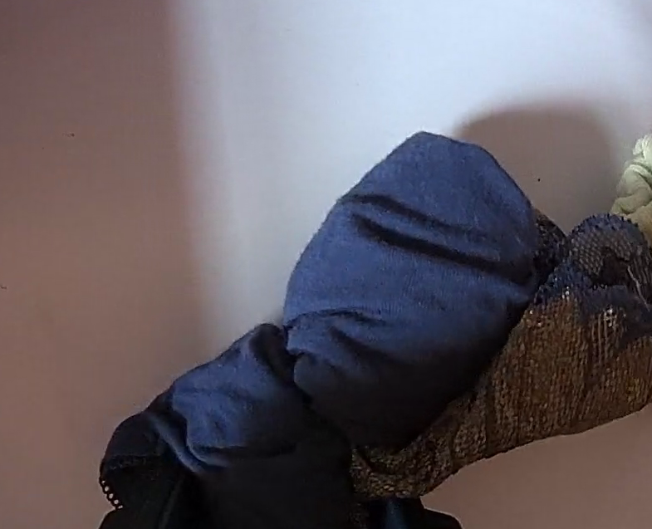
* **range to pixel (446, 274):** 93 mm
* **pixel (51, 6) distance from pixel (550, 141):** 157 mm
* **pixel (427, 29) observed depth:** 141 mm
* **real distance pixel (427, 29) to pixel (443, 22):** 7 mm
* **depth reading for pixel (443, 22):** 143 mm
